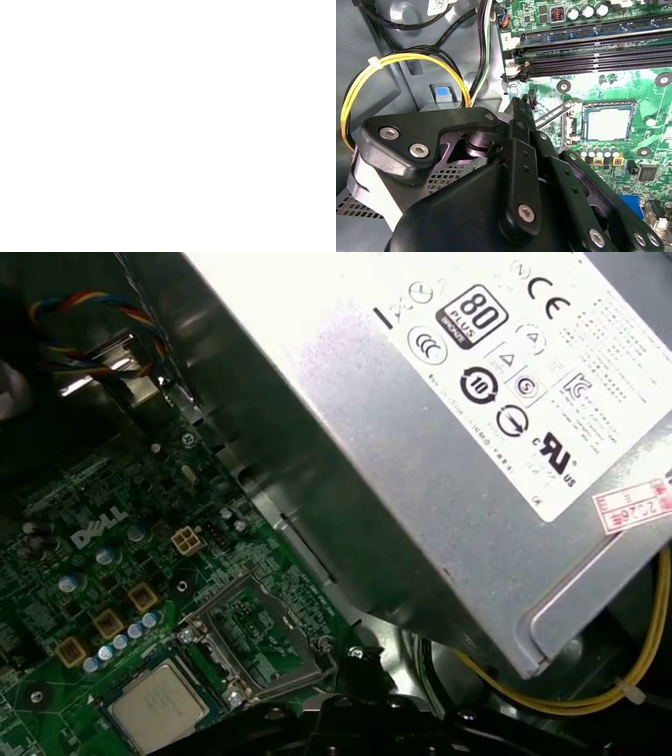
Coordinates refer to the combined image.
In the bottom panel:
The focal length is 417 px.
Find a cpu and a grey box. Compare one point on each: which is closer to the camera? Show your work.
Cpu: pixel (158, 705), depth ≈ 17.8 cm
Grey box: pixel (442, 431), depth ≈ 6.8 cm
Depths: 6.8 < 17.8
Answer: grey box
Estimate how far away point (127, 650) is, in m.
0.185
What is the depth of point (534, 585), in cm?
6.6
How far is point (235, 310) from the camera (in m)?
0.068
